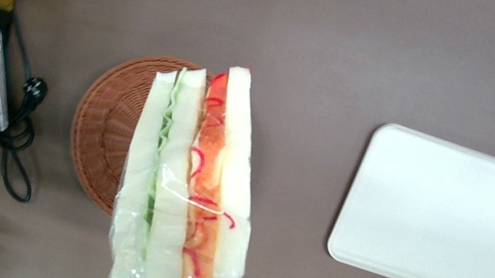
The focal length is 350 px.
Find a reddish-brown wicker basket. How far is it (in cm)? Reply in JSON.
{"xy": [109, 109], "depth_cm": 59.3}
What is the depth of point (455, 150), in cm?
60.3
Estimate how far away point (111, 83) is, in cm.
55.9
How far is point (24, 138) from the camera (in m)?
0.628
